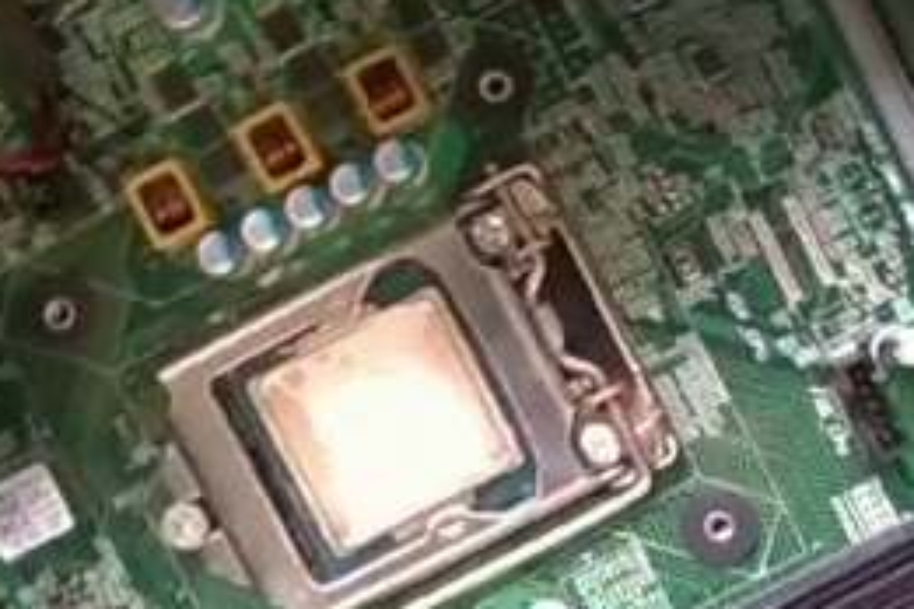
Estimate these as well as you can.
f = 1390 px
Question: Edge to edge, how wide is the processor socket at <432, 414>?
Answer: 0.068 metres

